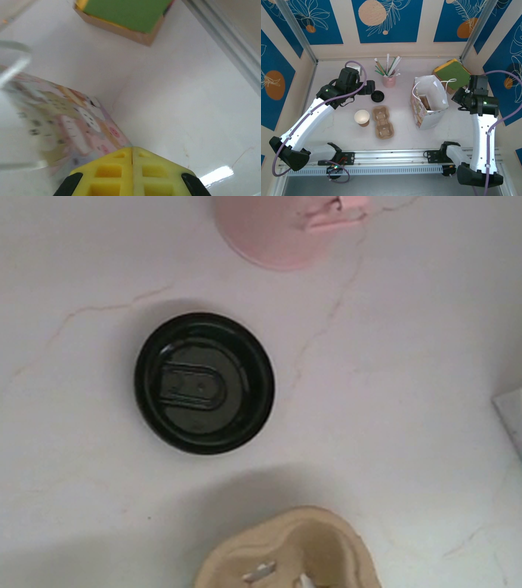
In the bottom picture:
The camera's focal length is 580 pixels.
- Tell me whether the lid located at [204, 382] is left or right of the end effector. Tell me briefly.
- My answer: left.
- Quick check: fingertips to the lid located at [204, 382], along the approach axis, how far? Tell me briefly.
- Something like 250 millimeters.
